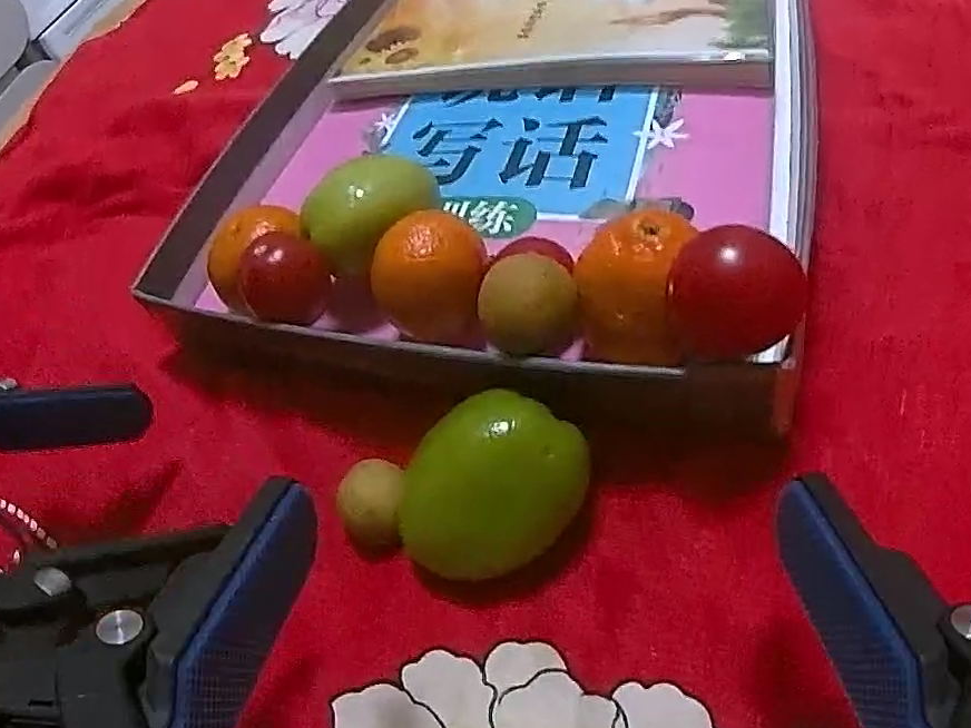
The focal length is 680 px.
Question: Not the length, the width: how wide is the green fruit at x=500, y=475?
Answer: roughly 4.1 centimetres

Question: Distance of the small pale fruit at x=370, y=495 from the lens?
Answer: roughly 17.7 centimetres

